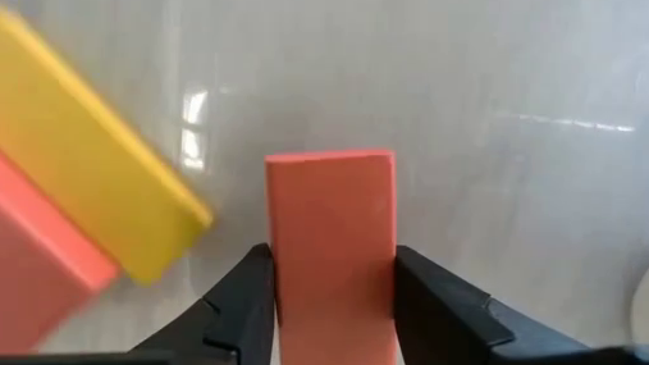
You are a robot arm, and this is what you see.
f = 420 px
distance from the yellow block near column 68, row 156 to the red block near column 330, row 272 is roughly 69mm
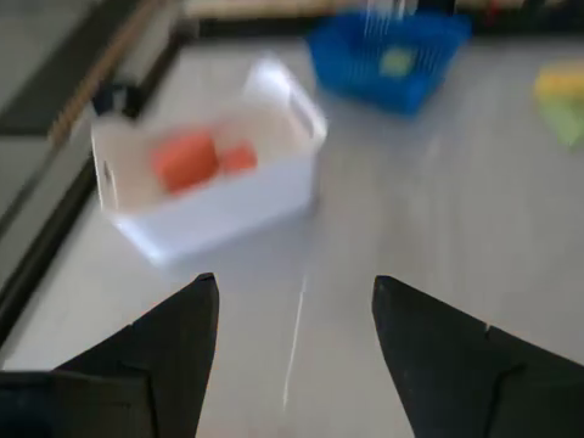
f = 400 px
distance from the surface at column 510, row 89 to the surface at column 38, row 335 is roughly 553mm
